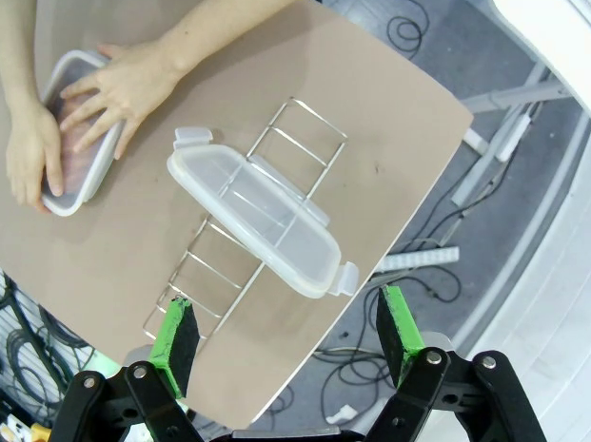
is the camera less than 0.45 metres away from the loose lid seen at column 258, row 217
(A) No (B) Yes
B
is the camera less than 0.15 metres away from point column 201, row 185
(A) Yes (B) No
B
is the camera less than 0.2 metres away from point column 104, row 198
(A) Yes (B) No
B
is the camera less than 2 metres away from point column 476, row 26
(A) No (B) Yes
B
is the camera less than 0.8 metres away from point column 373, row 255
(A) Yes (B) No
A
